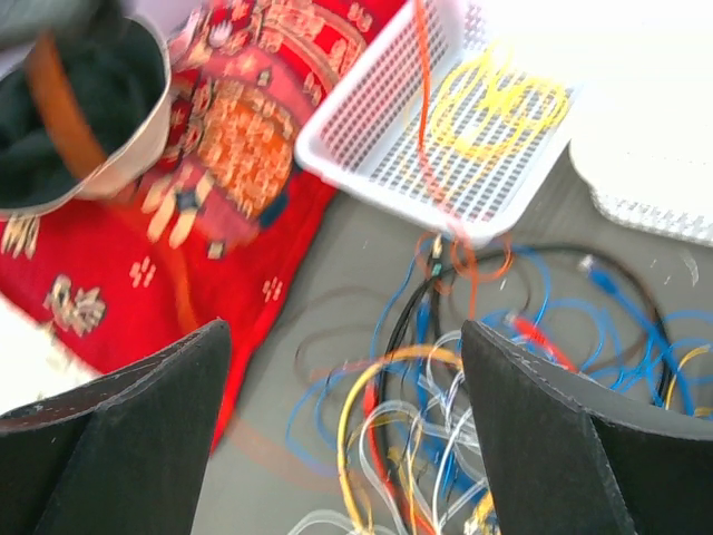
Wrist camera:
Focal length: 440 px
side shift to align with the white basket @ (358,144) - Right by 0.3 inches.
